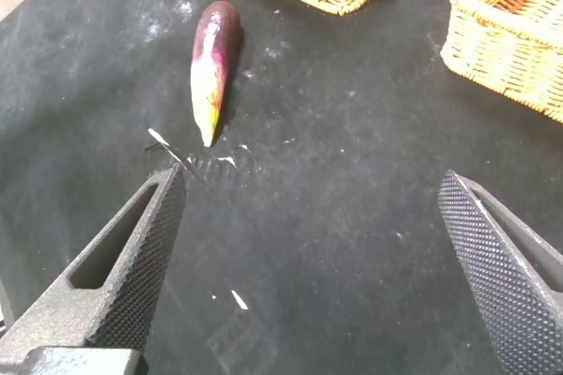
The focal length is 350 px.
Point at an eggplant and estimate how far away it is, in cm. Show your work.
Location: (210, 66)
Edges: (190, 69), (231, 76)
Size in the image = sqrt((231 - 190)^2 + (76 - 69)^2) = 42 px
Physical size ≈ 4.3 cm
Depth = focal length * physical size / size in the image = 350 * 4.3 / 42 = 35.8 cm
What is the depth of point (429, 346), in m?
0.231
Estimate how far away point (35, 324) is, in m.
0.080
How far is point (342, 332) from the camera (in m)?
0.252
